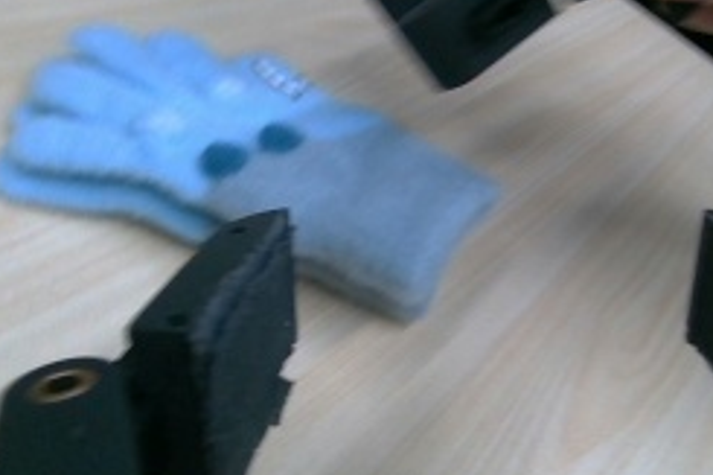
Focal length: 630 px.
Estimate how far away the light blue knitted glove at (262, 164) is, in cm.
18.3
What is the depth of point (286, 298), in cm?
9.2
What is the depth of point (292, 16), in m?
0.276
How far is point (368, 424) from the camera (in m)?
0.162
